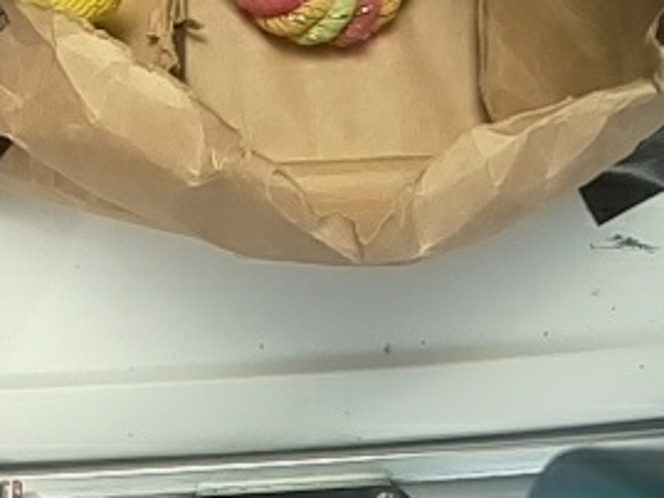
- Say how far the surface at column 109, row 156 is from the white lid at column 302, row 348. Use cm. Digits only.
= 13.2
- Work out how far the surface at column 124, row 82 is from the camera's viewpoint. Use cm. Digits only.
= 16.6
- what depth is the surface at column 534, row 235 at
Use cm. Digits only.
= 29.9
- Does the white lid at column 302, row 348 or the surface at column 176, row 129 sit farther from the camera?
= white lid at column 302, row 348
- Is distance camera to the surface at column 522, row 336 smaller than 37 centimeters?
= Yes.
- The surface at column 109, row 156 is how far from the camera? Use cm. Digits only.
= 17.0
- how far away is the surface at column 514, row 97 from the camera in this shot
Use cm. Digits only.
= 29.7
